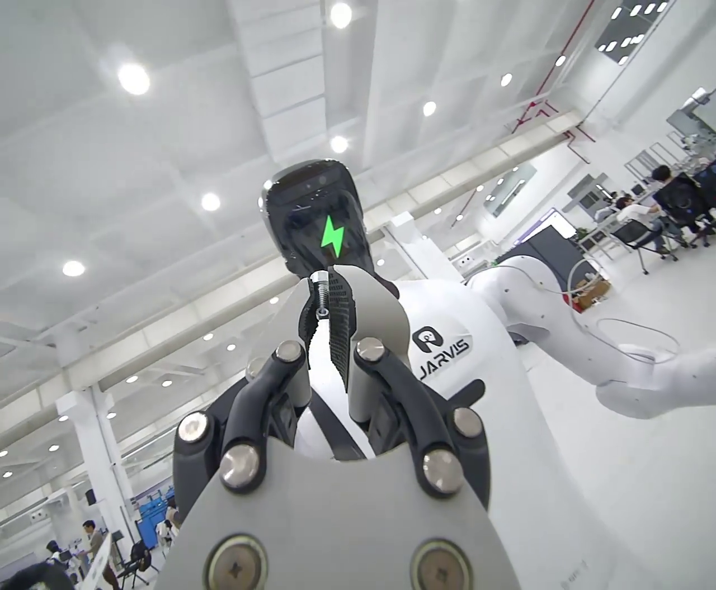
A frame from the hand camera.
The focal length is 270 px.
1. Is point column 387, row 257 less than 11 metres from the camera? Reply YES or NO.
YES
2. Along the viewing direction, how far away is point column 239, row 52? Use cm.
Seen from the camera, point column 239, row 52 lies at a depth of 252.1 centimetres.
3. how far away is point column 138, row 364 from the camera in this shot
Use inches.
The camera sees point column 138, row 364 at a depth of 181.1 inches.
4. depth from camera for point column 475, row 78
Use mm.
Point column 475, row 78 lies at roughly 4017 millimetres from the camera.
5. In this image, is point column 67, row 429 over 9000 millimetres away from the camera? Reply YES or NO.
NO
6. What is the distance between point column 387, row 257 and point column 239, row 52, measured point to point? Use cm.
A straight line from point column 387, row 257 to point column 239, row 52 would be 442.1 centimetres long.
